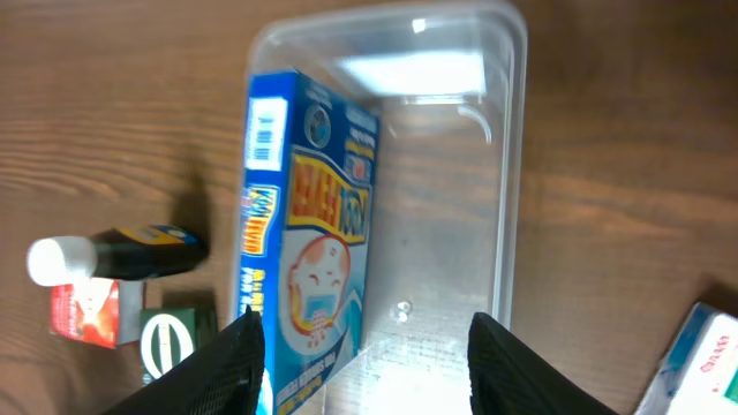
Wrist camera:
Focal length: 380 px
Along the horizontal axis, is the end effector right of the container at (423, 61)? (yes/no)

No

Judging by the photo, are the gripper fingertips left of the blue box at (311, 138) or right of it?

Right

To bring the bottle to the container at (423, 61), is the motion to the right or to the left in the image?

Right

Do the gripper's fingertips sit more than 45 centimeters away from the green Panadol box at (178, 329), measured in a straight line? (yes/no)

No

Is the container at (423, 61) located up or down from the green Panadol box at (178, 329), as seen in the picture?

Up

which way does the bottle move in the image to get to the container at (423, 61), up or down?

Up

